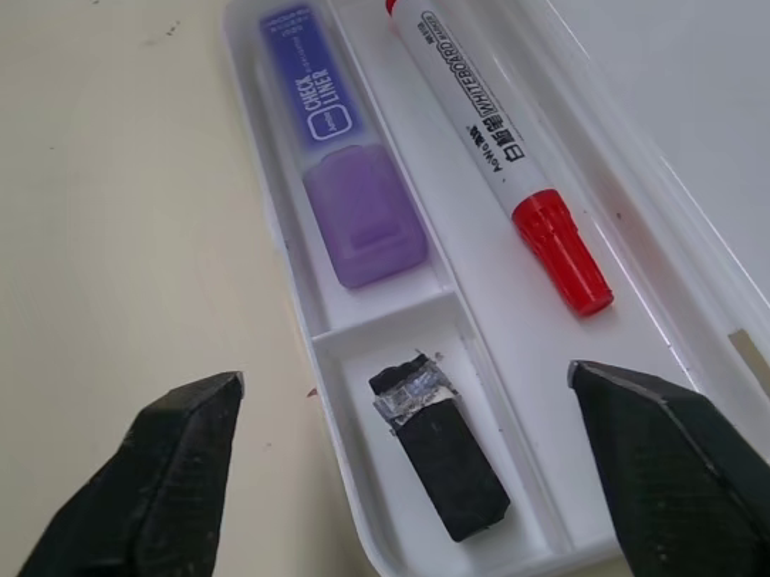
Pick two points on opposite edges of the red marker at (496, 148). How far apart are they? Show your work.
Real span ≈ 1.4 cm
Opposite edges: (476, 162), (518, 134)
Span in pixels = √((518 - 476)² + (162 - 134)²) = 50 px
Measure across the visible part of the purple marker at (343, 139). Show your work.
Real span ≈ 2.3 cm
Opposite edges: (299, 155), (372, 129)
Span in pixels = √((372 - 299)² + (155 - 129)²) = 77 px
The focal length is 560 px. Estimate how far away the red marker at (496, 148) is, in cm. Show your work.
Distance = focal length × real span / span in pixels = 560 × 1.4 / 50 = 15.7 cm
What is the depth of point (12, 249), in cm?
18.9
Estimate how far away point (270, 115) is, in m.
0.177
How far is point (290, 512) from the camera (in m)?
0.139
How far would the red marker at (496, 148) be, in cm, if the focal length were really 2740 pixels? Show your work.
Distance = focal length × real span / span in pixels = 2740 × 1.4 / 50 = 76.7 cm
